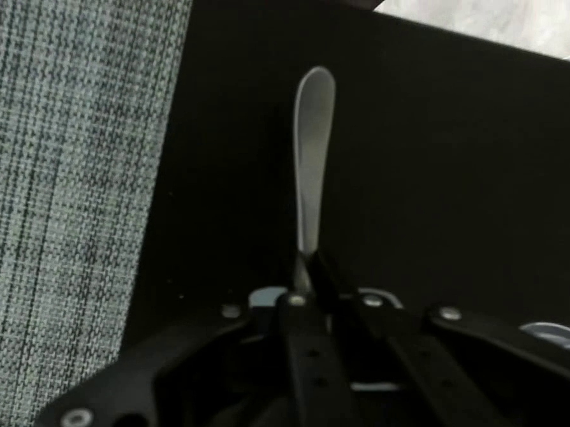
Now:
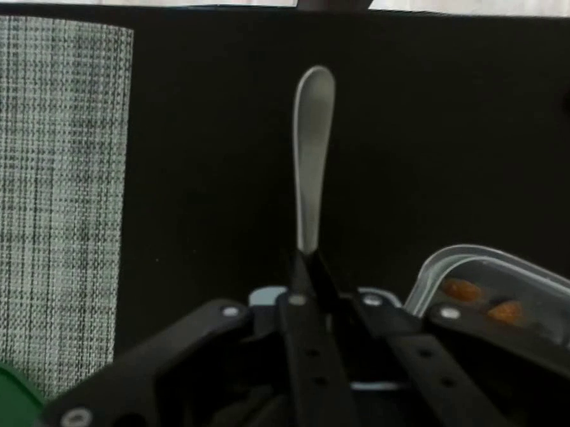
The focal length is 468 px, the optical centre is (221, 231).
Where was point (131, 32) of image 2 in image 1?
[189, 1]
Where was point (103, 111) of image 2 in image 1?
[140, 96]
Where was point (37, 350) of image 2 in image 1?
[3, 399]
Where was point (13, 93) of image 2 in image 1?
[16, 49]
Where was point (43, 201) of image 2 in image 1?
[38, 203]
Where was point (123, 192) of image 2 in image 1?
[149, 206]
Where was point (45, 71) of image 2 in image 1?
[67, 28]
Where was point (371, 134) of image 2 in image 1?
[452, 181]
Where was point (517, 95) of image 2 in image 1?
out of view
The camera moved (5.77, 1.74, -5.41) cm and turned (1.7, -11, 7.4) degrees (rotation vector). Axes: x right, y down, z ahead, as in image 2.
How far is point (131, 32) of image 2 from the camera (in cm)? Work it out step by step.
Match in image 1: (189, 1)
Lens distortion: small
Without the rotation = (189, 1) rotated by (-1.7, 11, -7.4) degrees = (251, 18)
Shift in x = 251 − 131 = 120 px
Pixels from centre = 251 − 221 = 30 px
Depth = (focal length × move right − pixels from centre × move ahead) / shift = (468 × 5.77 − 30 × (-5.41)) / 120 = (2700.36 − (-162.3)) / 120 = 2862.66 / 120 = 23.9 cm
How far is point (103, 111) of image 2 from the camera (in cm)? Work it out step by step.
Match in image 1: (140, 96)
Lens distortion: small
Without the rotation = (140, 96) rotated by (-1.7, 11, -7.4) degrees = (215, 119)
Shift in x = 215 − 103 = 112 px
Pixels from centre = 215 − 221 = -6 px
Depth = (focal length × move right − pixels from centre × move ahead) / shift = (468 × 5.77 − (-6) × (-5.41)) / 112 = (2700.36 − 32.46) / 112 = 2667.9 / 112 = 23.8 cm
